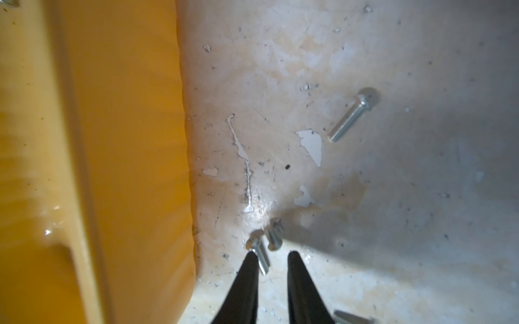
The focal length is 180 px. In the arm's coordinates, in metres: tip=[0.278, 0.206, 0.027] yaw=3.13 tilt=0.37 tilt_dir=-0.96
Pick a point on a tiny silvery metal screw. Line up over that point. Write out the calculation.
Tiny silvery metal screw: at (253, 244)
Going straight down, the gripper lands at: (276, 243)
Error right in the image ≈ -0.015 m
Error up in the image ≈ -0.001 m
Image right, in the arm's axes = (cos(yaw), sin(yaw)) = (cos(3.13), sin(3.13)) = (-1.000, 0.012)
Image up, in the arm's axes = (-sin(yaw), cos(yaw)) = (-0.012, -1.000)
Move = error right · image right + error up · image up = -0.015 · (-1.000, 0.012) + (-0.001) · (-0.012, -1.000) = (0.015, 0.001) m
Goal = tip + move = (0.278, 0.206) + (0.015, 0.001) = (0.293, 0.207) m
Length of the move = √(0.015² + 0.001²) = 0.015 m
Lined up before moving (within 0.02 m)? 0.015 < 0.02, so yes
